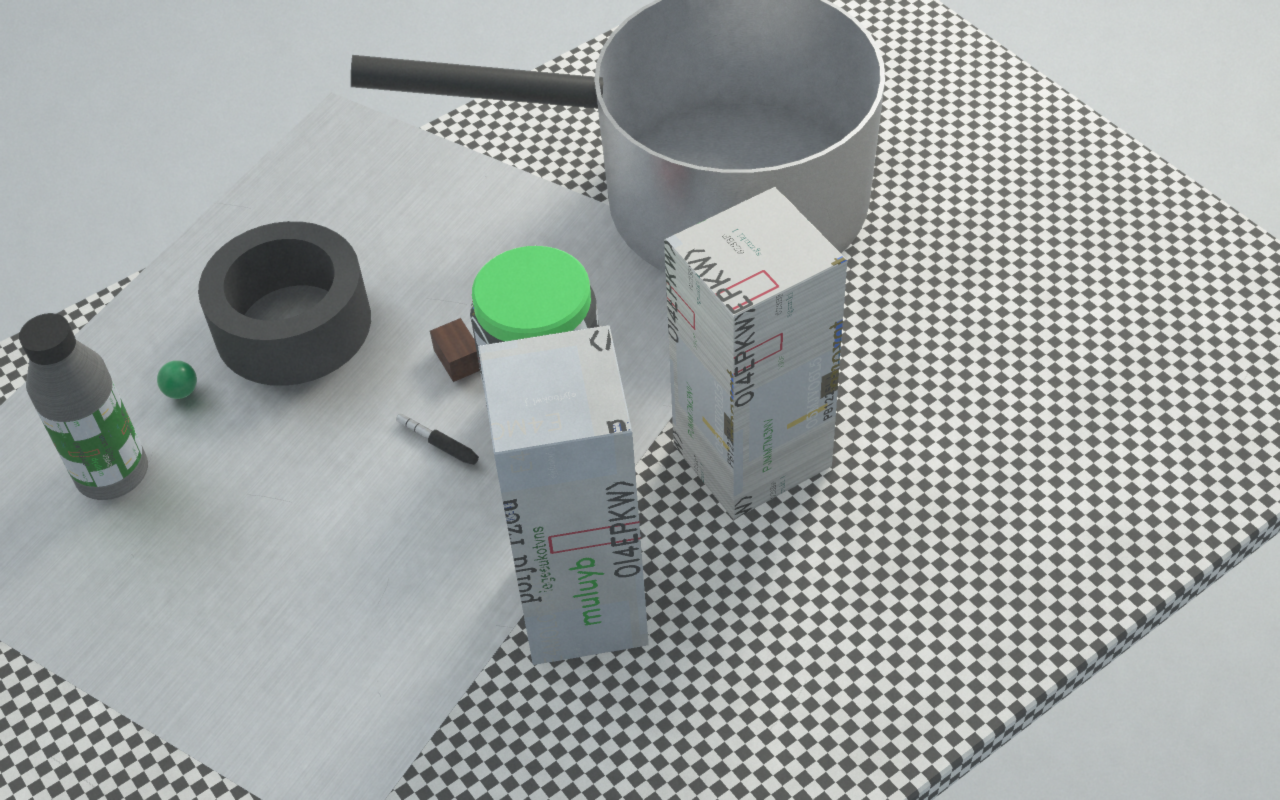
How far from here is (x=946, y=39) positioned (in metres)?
1.357

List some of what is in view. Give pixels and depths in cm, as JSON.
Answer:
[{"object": "pot", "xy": [706, 111], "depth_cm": 130.9}, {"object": "box", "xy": [754, 349], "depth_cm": 95.5}]

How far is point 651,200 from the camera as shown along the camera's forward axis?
1158mm

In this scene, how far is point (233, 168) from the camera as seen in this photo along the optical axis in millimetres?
2266

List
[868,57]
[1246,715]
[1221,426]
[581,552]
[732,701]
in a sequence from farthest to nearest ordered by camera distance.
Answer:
[1246,715] > [868,57] > [1221,426] > [732,701] > [581,552]

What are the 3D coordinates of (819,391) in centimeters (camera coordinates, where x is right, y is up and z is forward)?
(10.9, 0.5, 102.5)

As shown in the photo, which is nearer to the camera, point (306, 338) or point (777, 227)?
point (777, 227)

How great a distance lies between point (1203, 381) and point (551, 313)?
1.455 ft

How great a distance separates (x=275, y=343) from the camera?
1.125 meters

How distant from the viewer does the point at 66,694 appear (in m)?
1.016

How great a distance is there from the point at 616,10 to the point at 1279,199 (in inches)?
37.21

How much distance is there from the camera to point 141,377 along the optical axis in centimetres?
117.0

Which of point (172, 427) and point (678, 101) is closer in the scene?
point (172, 427)

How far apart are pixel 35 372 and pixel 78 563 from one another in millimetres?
132

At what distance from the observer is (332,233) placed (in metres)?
1.182

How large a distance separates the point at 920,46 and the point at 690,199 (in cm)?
32.5

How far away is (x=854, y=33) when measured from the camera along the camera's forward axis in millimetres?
1203

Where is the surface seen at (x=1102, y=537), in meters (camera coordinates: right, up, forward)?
(0.288, -0.086, 1.054)
